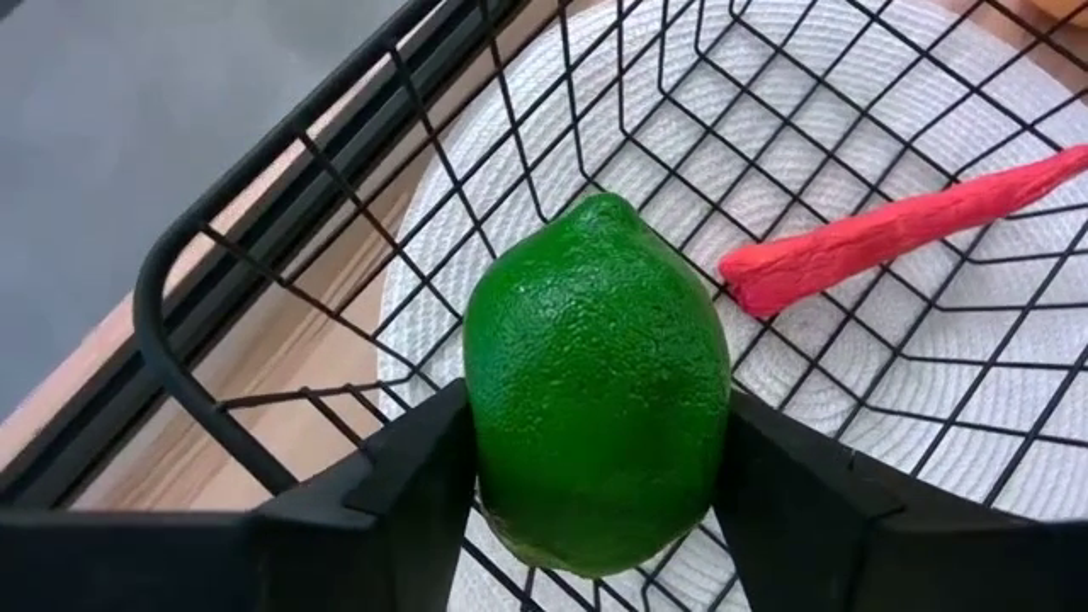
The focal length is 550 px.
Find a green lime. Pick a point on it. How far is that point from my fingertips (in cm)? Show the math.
Where the fingertips would meet: pixel (598, 407), depth ≈ 11.0 cm
Green lime: pixel (594, 383), depth ≈ 8.1 cm
Ahead = object depth - fingertip depth = 8.1 - 11.0 = -2.9 cm
Right of the fingertips ≈ -0.3 cm
Down from the fingertips ≈ -0.8 cm
Straight-line distance = sqrt(ahead^2 + right^2 + down^2) = sqrt((-2.9)^2 + (-0.3)^2 + (-0.8)^2) = 3.0 cm
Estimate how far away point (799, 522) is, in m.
0.072
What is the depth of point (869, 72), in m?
0.264
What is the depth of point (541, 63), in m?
0.258
